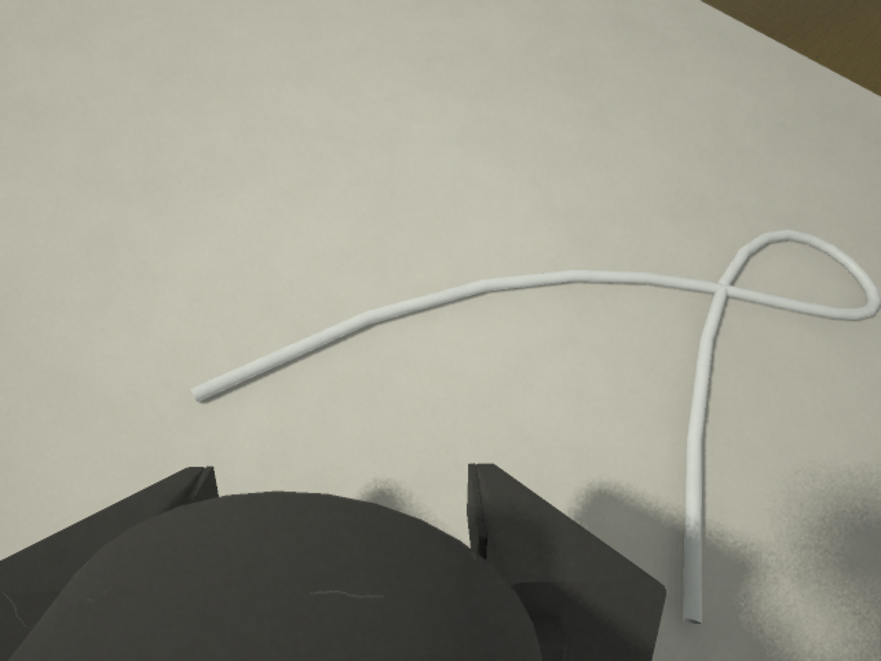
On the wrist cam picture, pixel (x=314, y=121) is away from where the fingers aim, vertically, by 90 millimetres up.
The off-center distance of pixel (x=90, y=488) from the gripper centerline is 89 millimetres left.
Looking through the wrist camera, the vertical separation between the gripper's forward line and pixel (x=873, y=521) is 60 millimetres down.
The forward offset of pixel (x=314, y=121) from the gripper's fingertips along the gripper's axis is 198 millimetres.
